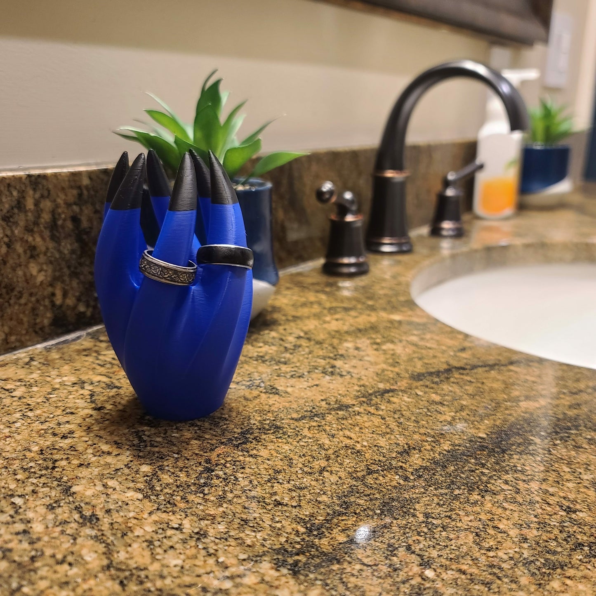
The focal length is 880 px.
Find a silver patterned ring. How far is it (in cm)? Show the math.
Pixel: (166, 270)
Edges: (139, 262), (194, 278)
Size in the image = sqrt((194 - 139)**2 + (278 - 262)**2) = 57 px
True size ~ 2.4 cm
Depth = focal length * true size / size in the image = 880 * 2.4 / 57 = 37.1 cm
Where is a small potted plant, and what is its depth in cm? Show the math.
Pixel: (234, 163)
Edges: (151, 93), (278, 279)
Size in the image = sqrt((278 - 151)**2 + (279 - 93)**2) = 225 px
True size ~ 12.2 cm
Depth = focal length * true size / size in the image = 880 * 12.2 / 225 = 47.7 cm
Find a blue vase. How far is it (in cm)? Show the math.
Pixel: (260, 239)
Edges: (254, 178), (263, 307)
Size in the image = sqrt((263 - 254)**2 + (307 - 178)**2) = 129 px
True size ~ 7.5 cm
Depth = focal length * true size / size in the image = 880 * 7.5 / 129 = 51.2 cm
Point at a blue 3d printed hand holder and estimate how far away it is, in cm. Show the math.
Pixel: (175, 282)
Edges: (154, 154), (185, 418)
Size in the image = sqrt((185 - 154)**2 + (418 - 154)**2) = 266 px
True size ~ 11.5 cm
Depth = focal length * true size / size in the image = 880 * 11.5 / 266 = 38.0 cm
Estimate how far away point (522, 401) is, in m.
0.426
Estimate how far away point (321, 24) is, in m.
0.664
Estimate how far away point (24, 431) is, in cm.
39.1
